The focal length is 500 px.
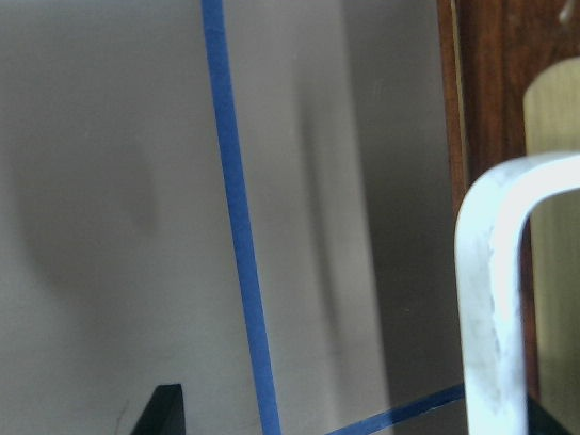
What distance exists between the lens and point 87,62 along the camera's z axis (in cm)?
22.1

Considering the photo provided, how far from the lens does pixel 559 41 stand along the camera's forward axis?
0.192 metres

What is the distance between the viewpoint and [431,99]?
11.36 inches

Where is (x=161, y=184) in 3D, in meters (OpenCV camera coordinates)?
(-0.062, -0.016, 0.241)

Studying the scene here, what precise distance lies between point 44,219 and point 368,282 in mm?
175

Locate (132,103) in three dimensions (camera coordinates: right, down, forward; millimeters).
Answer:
(-72, -52, 231)

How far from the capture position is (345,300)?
29.0cm

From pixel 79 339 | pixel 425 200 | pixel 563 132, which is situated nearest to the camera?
pixel 563 132

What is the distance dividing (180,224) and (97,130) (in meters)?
0.058

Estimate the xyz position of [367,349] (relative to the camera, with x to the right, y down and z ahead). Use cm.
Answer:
(4.7, 8.0, 30.2)

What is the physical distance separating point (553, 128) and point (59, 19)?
0.661 feet

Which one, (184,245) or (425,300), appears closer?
(184,245)

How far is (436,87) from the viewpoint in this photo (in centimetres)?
28.8

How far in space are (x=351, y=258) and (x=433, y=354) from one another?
93 mm

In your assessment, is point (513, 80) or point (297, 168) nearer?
point (513, 80)

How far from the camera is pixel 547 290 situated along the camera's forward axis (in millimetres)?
178

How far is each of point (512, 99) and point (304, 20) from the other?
0.359ft

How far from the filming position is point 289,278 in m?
0.275

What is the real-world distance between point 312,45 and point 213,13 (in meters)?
0.053

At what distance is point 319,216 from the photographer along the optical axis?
275 mm

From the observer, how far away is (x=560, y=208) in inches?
6.60

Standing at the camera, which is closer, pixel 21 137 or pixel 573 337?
pixel 573 337

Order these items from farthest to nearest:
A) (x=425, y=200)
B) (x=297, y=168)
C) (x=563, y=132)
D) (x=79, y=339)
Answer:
(x=425, y=200), (x=297, y=168), (x=79, y=339), (x=563, y=132)
